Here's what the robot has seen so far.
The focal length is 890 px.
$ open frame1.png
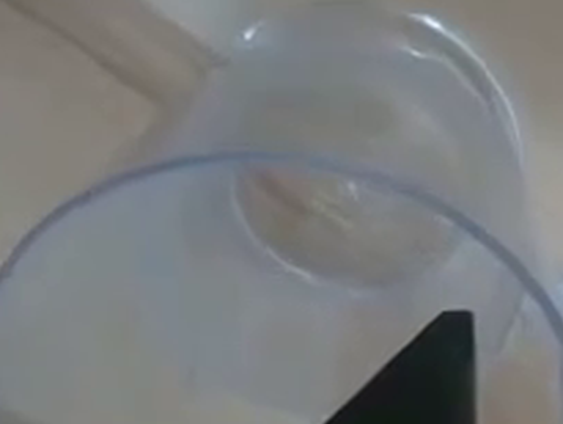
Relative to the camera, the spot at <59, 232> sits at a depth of 8.0 inches.
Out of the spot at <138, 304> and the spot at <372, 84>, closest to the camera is the spot at <372, 84>.
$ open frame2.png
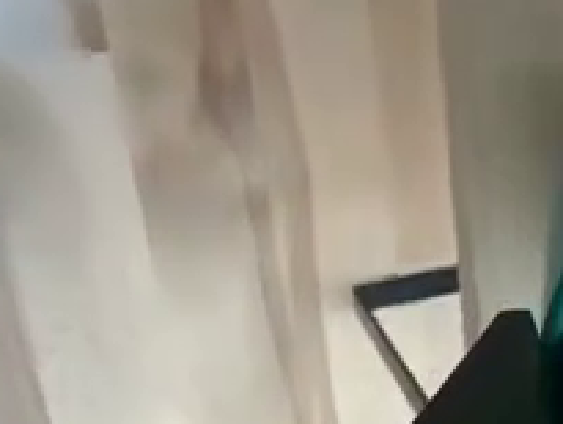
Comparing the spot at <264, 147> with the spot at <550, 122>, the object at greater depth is the spot at <264, 147>.
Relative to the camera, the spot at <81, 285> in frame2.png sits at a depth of 13.1 inches.
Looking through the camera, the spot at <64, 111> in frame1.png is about 7.5 inches away.
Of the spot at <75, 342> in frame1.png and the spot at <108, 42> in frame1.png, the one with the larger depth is the spot at <75, 342> in frame1.png.
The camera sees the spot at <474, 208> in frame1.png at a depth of 7.1 inches.
